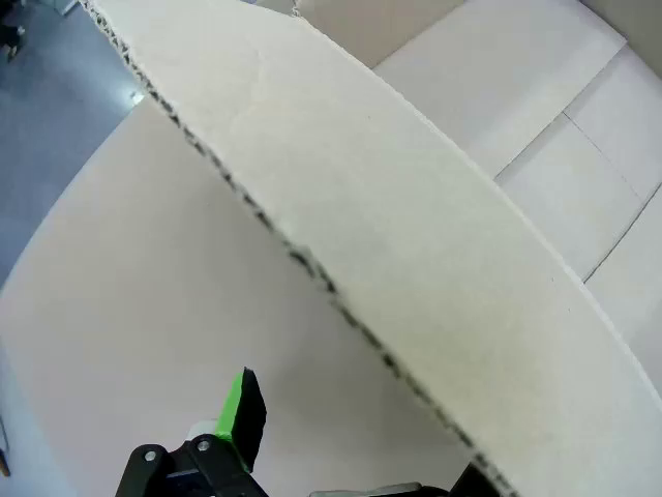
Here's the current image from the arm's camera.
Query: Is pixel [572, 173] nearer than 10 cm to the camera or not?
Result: No
